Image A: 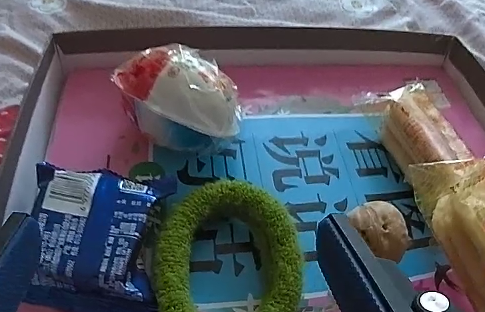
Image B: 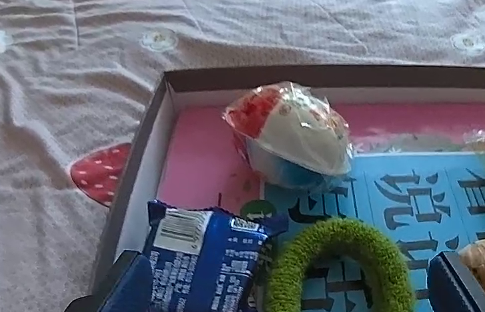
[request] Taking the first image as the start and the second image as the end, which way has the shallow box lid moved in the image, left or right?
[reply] right
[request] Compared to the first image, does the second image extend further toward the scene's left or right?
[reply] left
